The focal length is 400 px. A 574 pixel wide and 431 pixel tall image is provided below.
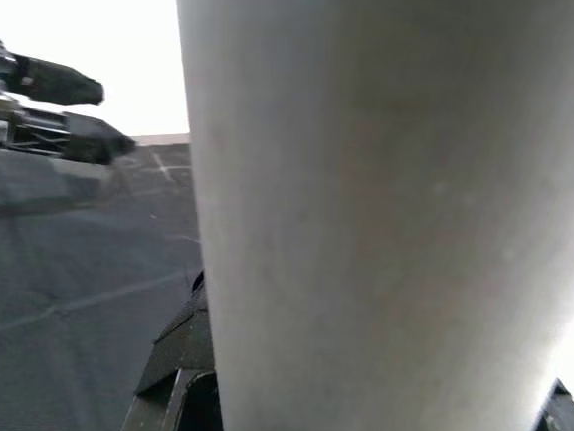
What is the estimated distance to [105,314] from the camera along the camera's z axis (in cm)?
21.1

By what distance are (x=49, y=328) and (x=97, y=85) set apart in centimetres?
20.5

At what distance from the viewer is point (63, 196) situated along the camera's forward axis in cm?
26.3

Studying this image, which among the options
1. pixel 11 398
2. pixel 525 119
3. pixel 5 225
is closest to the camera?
pixel 525 119

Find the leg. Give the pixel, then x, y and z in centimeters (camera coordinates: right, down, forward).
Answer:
(373,172), at (0.9, -0.5, 4.3)

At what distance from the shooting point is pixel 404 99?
0.130 feet

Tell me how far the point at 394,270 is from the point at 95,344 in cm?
19.2

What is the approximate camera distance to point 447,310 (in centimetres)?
4.8

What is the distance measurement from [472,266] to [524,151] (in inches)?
0.54

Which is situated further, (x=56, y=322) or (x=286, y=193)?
(x=56, y=322)

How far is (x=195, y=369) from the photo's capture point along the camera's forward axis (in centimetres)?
6.4

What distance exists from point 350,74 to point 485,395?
1.83 inches

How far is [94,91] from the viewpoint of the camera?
31.8 centimetres

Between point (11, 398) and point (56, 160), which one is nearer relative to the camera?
point (11, 398)

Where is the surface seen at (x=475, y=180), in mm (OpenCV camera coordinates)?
(20, -4, 42)

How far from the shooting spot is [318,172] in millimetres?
44

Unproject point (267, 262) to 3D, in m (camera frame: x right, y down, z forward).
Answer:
(-0.002, 0.006, 0.051)

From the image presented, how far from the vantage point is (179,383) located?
0.063m
